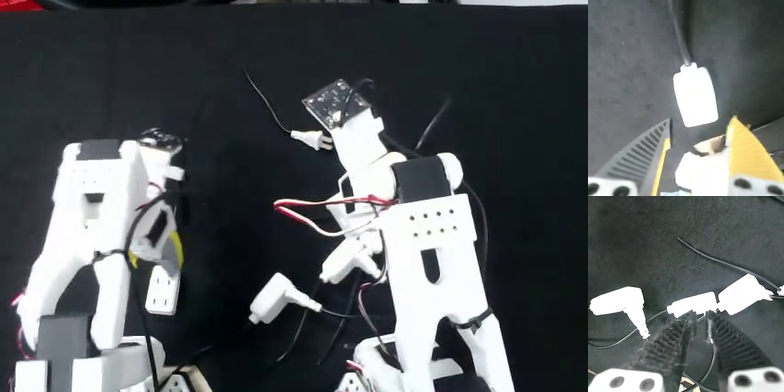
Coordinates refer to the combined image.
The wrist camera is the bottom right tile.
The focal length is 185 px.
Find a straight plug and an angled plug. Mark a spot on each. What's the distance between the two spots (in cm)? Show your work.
Straight plug: pixel (691, 304), depth ≈ 20.7 cm
Angled plug: pixel (618, 301), depth ≈ 19.7 cm
Gap across the image ≈ 7.7 cm
Depth gap = 20.7 - 19.7 = 1.0 cm
Total distance = √(gap across the image² + depth gap²) = √(7.7² + 1.0²) = 7.8 cm
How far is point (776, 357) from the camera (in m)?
0.256
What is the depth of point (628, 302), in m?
0.199
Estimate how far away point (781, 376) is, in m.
0.076
